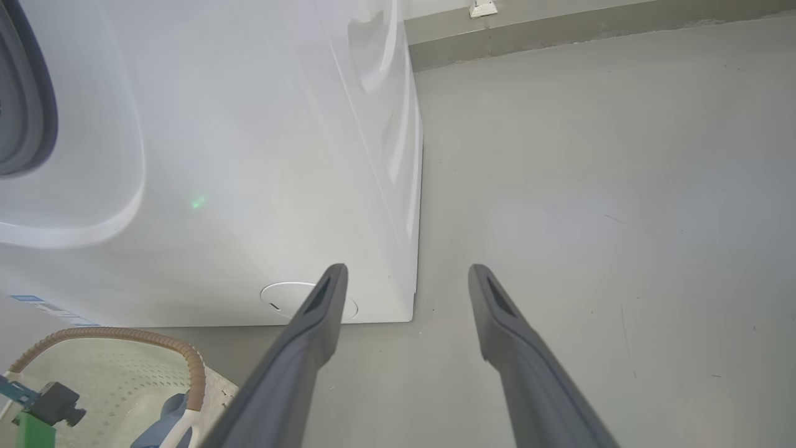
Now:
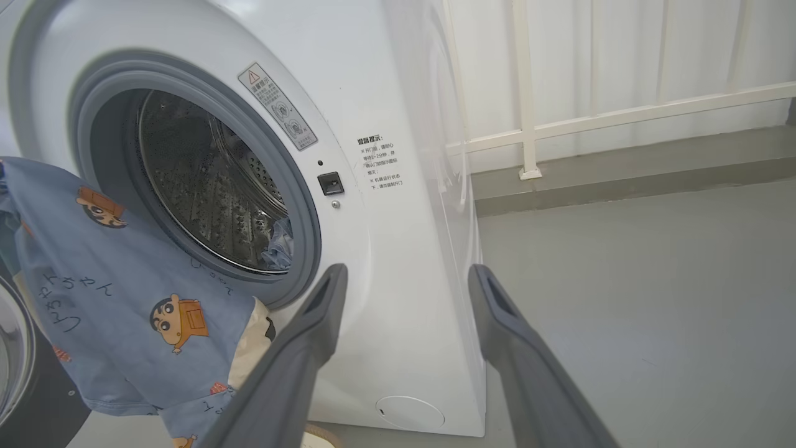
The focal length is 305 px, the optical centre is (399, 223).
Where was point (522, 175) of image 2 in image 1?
[473, 11]
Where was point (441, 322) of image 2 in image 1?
[296, 136]
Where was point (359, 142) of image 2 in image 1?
out of view
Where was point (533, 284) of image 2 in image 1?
[480, 141]
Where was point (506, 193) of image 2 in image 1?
[452, 34]
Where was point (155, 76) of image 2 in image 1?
out of view
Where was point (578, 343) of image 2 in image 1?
[532, 202]
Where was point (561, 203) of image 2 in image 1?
[519, 47]
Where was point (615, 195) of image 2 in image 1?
[582, 34]
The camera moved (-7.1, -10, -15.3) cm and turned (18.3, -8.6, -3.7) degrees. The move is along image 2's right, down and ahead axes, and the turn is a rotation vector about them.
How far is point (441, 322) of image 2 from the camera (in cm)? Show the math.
Same point in image 1: (296, 136)
Lens distortion: small
Corrected for the turn = (296, 136) rotated by (-18.3, 8.6, 3.7) degrees = (350, 233)
Parallax in x = 350 − 441 = -91 px
Pixels from centre = 350 − 399 = -49 px
Depth = (focal length × move right − pixels from centre × move ahead) / parallax = (305 × (-7.1) − (-49) × (-15.3)) / (-91) = (-2165.5 − 749.7) / (-91) = -2915.2 / (-91) = 32.0 cm
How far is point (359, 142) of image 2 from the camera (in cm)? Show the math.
Same point in image 1: out of view, so can't triangulate
Estimated depth ≈ 24.0 cm
